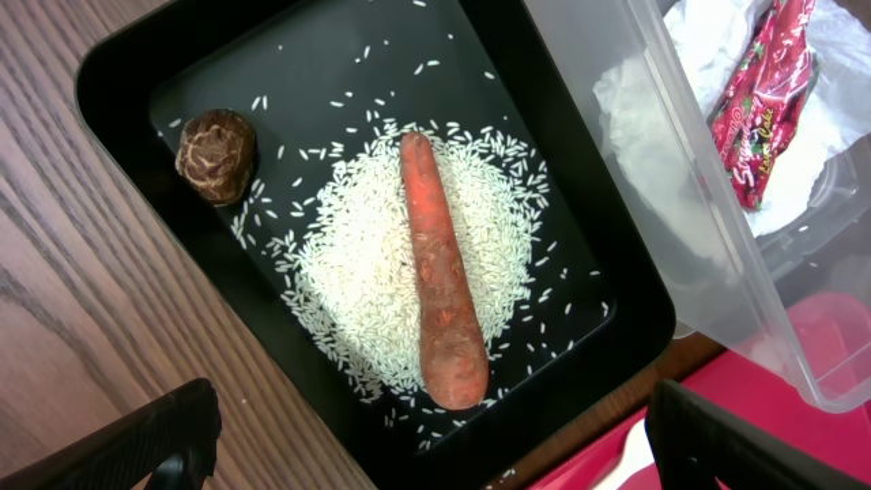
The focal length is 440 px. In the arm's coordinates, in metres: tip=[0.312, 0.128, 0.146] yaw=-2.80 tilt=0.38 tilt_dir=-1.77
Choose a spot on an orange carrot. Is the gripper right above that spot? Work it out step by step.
Orange carrot: pixel (455, 368)
Spot straight below the gripper: (378, 272)
Error right in the image ≈ 0.036 m
Error up in the image ≈ -0.045 m
Image right, in the arm's axes = (cos(yaw), sin(yaw)) = (cos(-2.80), sin(-2.80)) = (-0.942, -0.335)
Image up, in the arm's axes = (-sin(yaw), cos(yaw)) = (0.335, -0.942)
Move = error right * image right + error up * image up = 0.036 * (-0.942, -0.335) + (-0.045) * (0.335, -0.942) = (-0.049, 0.030) m
Goal = tip + move = (0.312, 0.128) + (-0.049, 0.030) = (0.263, 0.158) m
Distance to move = sqrt((-0.049)^2 + 0.030^2) = 0.057 m
Lined up (within 0.02 m)? 0.057 >= 0.02, so no
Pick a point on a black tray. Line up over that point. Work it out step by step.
Black tray: pixel (192, 61)
Spot straight below the gripper: (378, 272)
Error right in the image ≈ -0.088 m
Error up in the image ≈ 0.105 m
Image right, in the arm's axes = (cos(yaw), sin(yaw)) = (cos(-2.80), sin(-2.80)) = (-0.942, -0.335)
Image up, in the arm's axes = (-sin(yaw), cos(yaw)) = (0.335, -0.942)
Move = error right * image right + error up * image up = -0.088 * (-0.942, -0.335) + 0.105 * (0.335, -0.942) = (0.118, -0.069) m
Goal = tip + move = (0.312, 0.128) + (0.118, -0.069) = (0.430, 0.059) m
Distance to move = sqrt(0.118^2 + (-0.069)^2) = 0.137 m
Lined up before moving (within 0.02 m)? 0.137 >= 0.02, so no
